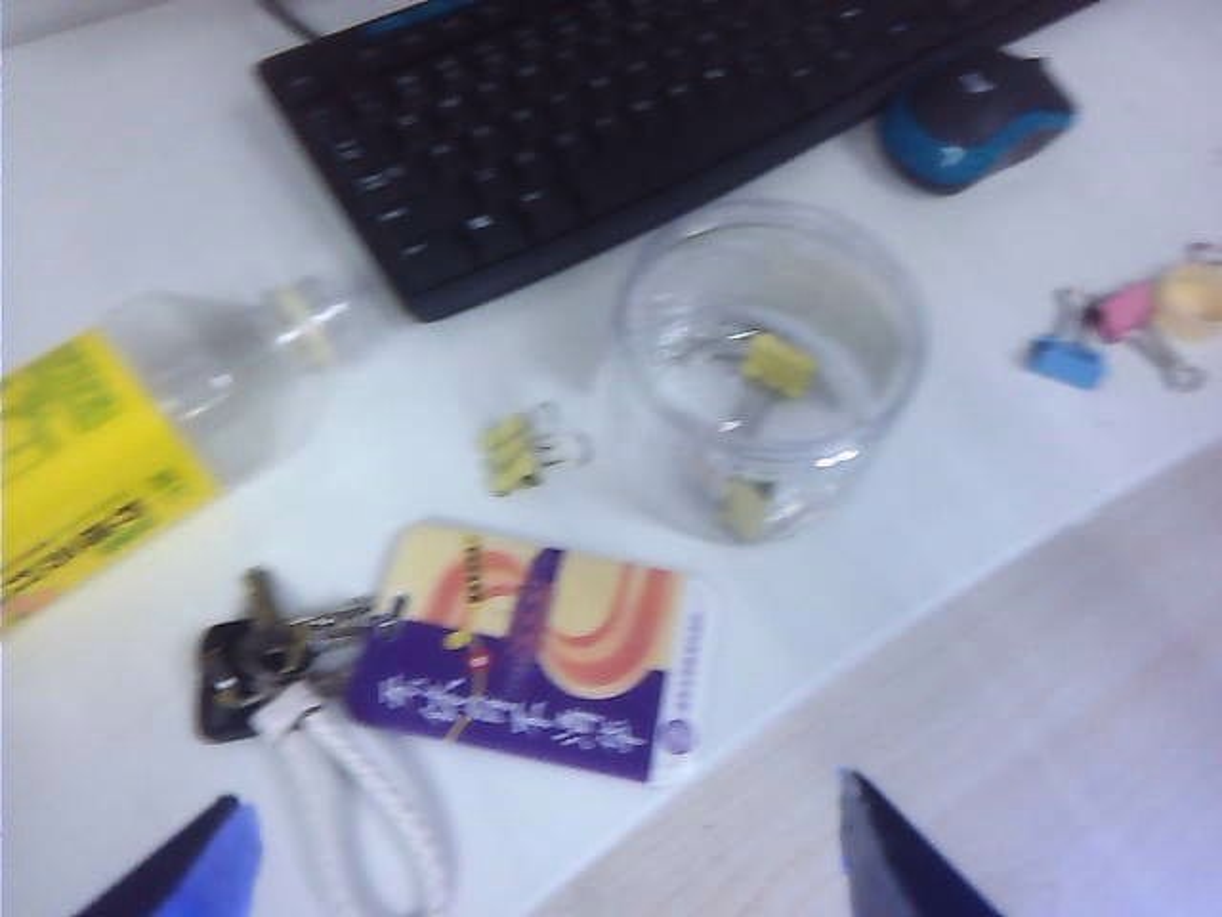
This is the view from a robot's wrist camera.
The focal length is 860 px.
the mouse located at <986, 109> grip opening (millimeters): 51
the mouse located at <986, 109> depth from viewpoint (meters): 0.366
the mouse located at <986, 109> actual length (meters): 0.081
